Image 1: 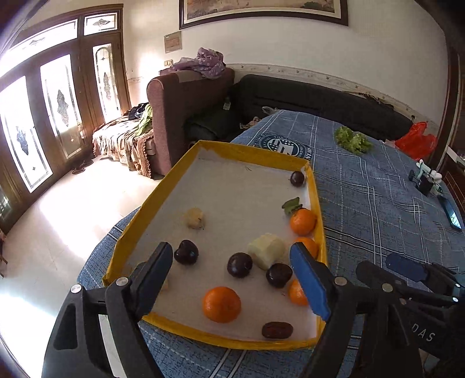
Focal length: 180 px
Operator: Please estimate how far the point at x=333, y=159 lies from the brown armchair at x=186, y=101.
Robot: 1182 mm
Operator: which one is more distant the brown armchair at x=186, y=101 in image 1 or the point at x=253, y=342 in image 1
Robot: the brown armchair at x=186, y=101 in image 1
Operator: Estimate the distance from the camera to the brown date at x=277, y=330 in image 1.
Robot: 130 mm
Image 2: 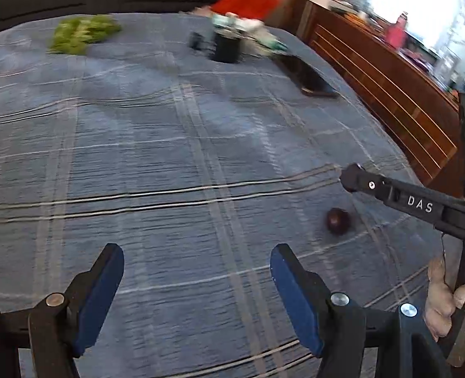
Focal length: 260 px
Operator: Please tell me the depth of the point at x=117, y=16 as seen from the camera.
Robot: 488 mm
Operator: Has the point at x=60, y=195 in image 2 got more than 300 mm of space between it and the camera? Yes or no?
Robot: no
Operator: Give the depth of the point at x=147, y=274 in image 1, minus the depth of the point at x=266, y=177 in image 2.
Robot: -194 mm
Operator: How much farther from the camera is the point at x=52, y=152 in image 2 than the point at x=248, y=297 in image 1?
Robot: 49 mm
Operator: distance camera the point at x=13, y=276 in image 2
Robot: 136 mm
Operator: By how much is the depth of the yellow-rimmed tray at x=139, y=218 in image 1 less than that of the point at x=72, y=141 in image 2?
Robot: 31 mm
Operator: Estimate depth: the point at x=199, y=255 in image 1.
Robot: 207 mm
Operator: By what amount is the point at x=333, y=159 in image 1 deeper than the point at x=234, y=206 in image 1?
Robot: 117 mm
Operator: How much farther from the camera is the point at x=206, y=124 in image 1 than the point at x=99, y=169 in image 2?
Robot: 1042 mm
